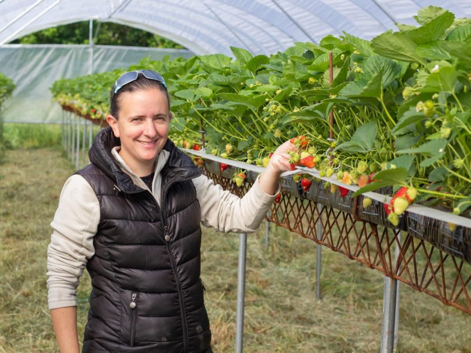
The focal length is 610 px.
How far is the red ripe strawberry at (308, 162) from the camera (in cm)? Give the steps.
Opposite edges: (299, 161), (314, 161)
Real size ~ 4.6 cm
Size in pixels = 314 - 299 = 15 px
Depth = focal length * real size / size in pixels = 610 * 4.6 / 15 = 187.1 cm
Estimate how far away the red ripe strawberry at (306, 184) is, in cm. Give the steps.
Opposite edges: (306, 178), (306, 192)
Real size ~ 4.8 cm
Size in pixels = 192 - 178 = 14 px
Depth = focal length * real size / size in pixels = 610 * 4.8 / 14 = 209.1 cm
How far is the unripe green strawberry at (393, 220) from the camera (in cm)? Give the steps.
Opposite edges: (388, 214), (398, 223)
Real size ~ 2.9 cm
Size in pixels = sqrt((398 - 388)**2 + (223 - 214)**2) = 13 px
Depth = focal length * real size / size in pixels = 610 * 2.9 / 13 = 136.1 cm
